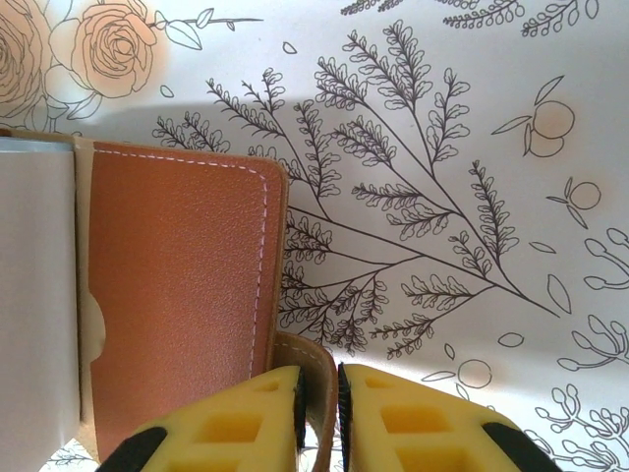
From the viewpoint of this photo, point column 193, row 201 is 9.3 centimetres away.
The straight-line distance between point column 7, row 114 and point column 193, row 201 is 8.0 centimetres.
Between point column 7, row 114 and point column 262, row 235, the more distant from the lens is point column 7, row 114.
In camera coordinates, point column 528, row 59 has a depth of 9.1 centimetres.
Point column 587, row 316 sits 9.8 centimetres from the camera.
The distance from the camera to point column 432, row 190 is 10.1 centimetres.
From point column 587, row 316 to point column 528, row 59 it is 6.6 centimetres.
